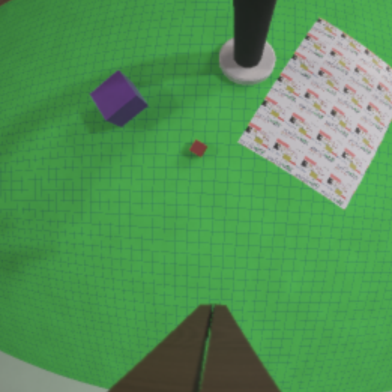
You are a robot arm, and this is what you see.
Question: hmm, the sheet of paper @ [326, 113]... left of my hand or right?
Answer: Relative to the gripper, the sheet of paper @ [326, 113] is on the right.

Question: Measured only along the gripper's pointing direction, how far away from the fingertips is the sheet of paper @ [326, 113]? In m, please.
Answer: The forward distance from the fingertips along the tool axis to the sheet of paper @ [326, 113] is 0.305m.

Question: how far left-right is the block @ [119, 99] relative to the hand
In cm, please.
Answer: For the fingers to line up with the block @ [119, 99], the hand should shift 16.0cm left.

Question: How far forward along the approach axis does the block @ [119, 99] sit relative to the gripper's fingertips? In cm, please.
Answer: Projected onto the approach axis, the distance from the fingertips to the block @ [119, 99] comes to 24.3cm.

